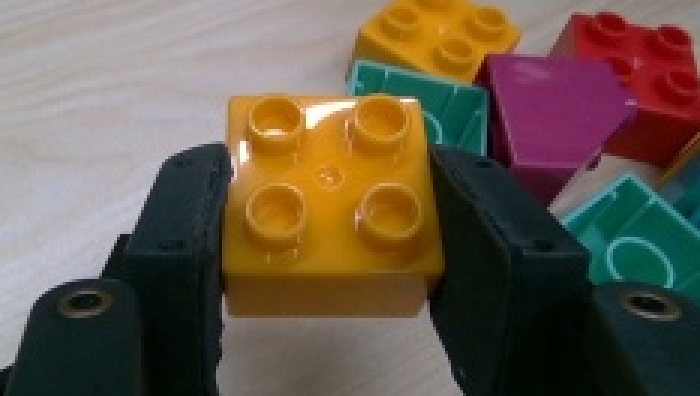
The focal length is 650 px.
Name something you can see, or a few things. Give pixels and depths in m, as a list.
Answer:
- orange four-stud brick [325, 205]: 0.095 m

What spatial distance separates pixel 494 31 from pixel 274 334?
0.09m

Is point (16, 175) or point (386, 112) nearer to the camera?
point (386, 112)

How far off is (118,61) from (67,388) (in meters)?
0.13

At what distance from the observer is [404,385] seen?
0.450ft

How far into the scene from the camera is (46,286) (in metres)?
0.14

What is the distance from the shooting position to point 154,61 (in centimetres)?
17.4

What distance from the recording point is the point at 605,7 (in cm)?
21.8

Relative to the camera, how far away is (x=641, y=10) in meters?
0.22

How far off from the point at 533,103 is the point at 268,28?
3.23 inches

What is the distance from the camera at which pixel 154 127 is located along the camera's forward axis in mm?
162

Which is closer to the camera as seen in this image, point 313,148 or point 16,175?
point 313,148

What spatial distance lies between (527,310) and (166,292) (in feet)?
0.13

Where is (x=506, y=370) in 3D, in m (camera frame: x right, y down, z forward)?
(0.018, 0.020, 0.079)

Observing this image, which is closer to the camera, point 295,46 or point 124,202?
point 124,202

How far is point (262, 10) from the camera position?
192 millimetres

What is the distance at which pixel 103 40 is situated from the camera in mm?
175

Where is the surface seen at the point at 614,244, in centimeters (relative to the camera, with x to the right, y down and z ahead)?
(5.2, 0.9, 13.8)
